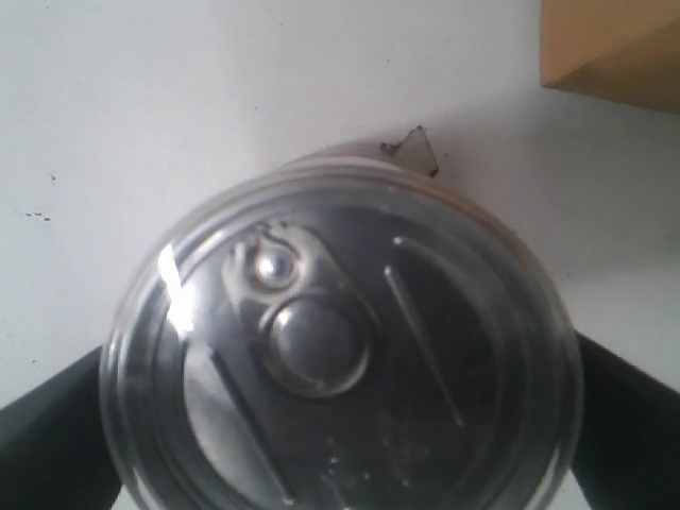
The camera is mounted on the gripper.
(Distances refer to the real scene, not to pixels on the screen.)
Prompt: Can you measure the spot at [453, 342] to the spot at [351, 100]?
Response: 13.2 centimeters

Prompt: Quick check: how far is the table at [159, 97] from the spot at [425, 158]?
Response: 10.2 centimeters

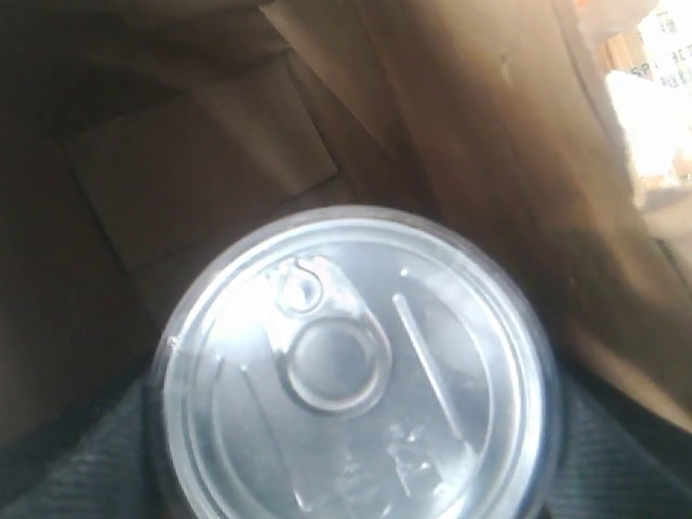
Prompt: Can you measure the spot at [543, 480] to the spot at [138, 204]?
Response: 27.4 centimeters

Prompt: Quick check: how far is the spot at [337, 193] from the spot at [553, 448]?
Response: 24.2 centimeters

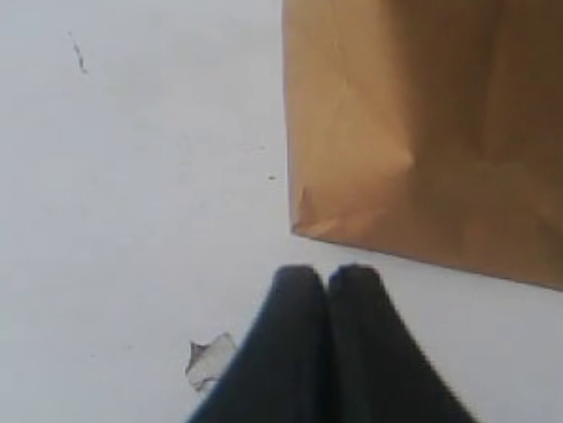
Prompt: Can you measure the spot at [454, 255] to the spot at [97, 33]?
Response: 25.2 centimeters

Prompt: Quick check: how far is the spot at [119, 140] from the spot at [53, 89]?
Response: 5.7 centimeters

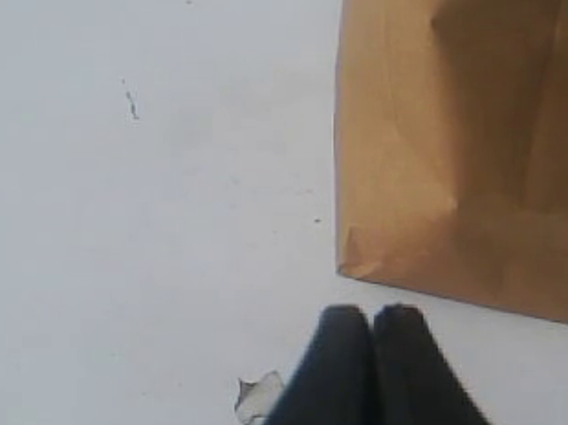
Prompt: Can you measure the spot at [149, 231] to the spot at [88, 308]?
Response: 5.2 centimeters

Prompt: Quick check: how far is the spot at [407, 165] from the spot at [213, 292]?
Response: 9.7 centimeters

